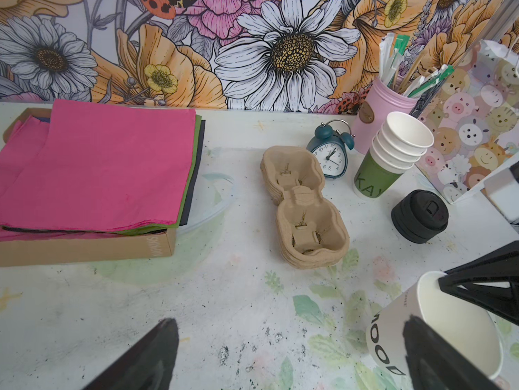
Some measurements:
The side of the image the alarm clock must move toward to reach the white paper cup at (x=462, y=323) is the right.
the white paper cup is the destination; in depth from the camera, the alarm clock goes closer
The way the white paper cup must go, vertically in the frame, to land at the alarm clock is up.
